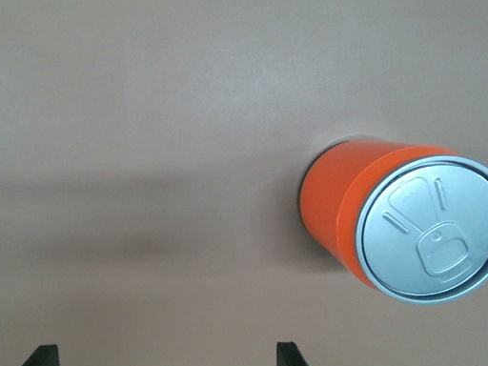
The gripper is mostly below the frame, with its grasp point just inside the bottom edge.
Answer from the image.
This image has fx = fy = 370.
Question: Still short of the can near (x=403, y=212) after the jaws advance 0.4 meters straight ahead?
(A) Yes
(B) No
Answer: (B) No

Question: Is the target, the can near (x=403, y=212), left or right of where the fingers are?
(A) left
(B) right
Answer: (B) right

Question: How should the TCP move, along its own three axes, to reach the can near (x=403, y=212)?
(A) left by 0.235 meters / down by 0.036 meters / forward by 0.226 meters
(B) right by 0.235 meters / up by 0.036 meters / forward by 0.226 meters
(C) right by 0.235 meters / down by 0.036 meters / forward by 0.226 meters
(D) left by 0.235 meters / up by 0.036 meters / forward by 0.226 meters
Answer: (B) right by 0.235 meters / up by 0.036 meters / forward by 0.226 meters

